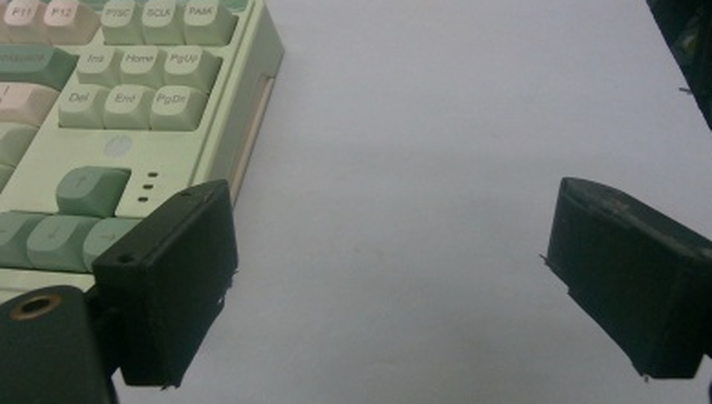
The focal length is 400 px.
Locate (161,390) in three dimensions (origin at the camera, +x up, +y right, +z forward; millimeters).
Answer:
(-60, -62, 127)

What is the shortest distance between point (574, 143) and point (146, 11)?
0.19m

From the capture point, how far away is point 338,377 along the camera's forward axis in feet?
0.41

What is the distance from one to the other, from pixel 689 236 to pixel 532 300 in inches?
2.77

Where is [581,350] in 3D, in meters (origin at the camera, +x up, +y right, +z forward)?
(-0.047, 0.071, 0.123)

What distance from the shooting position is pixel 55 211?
5.34 inches

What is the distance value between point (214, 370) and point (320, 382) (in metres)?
0.04

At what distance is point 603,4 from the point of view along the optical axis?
0.21m

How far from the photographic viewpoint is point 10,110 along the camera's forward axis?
153 mm

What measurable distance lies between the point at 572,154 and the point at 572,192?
0.09 meters

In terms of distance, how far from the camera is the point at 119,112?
0.15 m

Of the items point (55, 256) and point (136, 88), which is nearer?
point (55, 256)

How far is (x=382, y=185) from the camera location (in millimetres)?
161

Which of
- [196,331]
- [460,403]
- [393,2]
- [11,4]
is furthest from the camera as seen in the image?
[393,2]

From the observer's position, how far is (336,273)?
0.14 metres

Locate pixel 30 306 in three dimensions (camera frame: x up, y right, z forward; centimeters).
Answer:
(-1.7, -5.3, 6.5)

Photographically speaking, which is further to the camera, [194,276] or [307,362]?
[307,362]

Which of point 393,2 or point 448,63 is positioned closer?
point 448,63

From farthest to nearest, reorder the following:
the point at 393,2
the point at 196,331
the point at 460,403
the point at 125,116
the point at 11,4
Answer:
1. the point at 393,2
2. the point at 11,4
3. the point at 125,116
4. the point at 460,403
5. the point at 196,331

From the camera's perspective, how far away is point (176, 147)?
0.14 m

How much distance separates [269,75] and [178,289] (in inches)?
5.60

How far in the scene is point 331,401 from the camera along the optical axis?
0.12 meters

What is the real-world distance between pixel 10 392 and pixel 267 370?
0.279 ft
